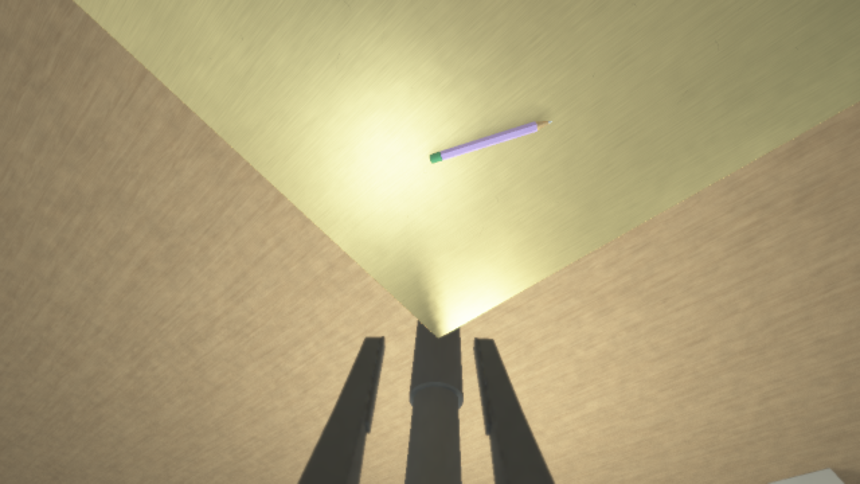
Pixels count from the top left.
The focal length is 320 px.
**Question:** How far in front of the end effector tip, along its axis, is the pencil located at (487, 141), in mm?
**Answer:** 264mm.

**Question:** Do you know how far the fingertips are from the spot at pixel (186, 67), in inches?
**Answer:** 15.1in.

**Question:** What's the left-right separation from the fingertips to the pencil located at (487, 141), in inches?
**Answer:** 2.2in right.

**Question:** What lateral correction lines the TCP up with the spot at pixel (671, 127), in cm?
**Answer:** 24.2cm right.

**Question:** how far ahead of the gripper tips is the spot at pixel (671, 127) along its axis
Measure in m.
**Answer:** 0.267m.

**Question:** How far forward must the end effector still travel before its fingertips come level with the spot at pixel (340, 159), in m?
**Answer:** 0.280m.

